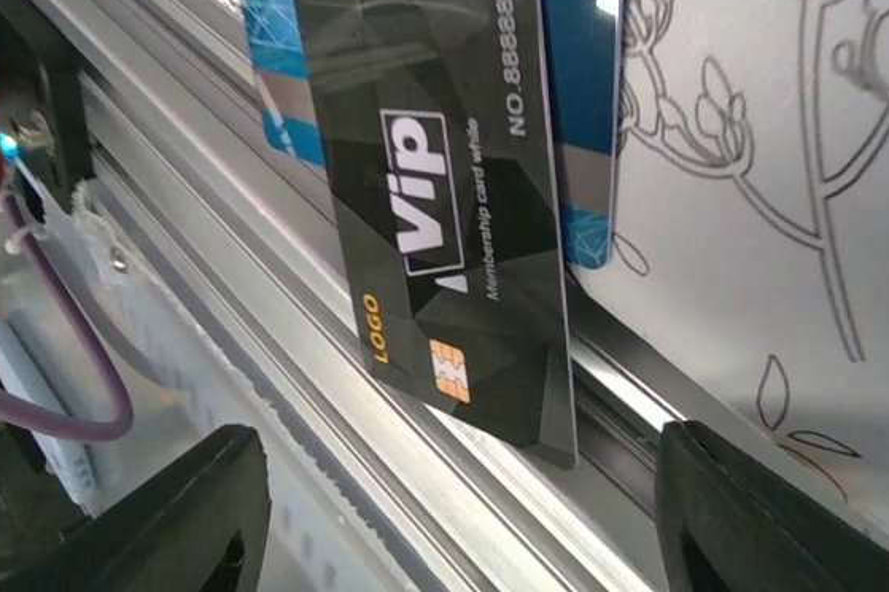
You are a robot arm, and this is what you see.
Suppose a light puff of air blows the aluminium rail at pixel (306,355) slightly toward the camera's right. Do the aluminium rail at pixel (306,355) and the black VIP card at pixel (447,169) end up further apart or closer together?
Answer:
closer together
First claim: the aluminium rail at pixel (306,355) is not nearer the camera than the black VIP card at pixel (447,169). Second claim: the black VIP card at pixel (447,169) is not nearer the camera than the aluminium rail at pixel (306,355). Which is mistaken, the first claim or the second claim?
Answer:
the second claim
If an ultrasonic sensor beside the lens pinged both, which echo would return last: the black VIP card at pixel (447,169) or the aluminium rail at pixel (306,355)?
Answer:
the aluminium rail
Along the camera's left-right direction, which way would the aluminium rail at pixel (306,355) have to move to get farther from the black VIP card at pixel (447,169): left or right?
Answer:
left
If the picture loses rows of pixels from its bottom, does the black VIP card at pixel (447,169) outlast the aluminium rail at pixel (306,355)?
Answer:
yes
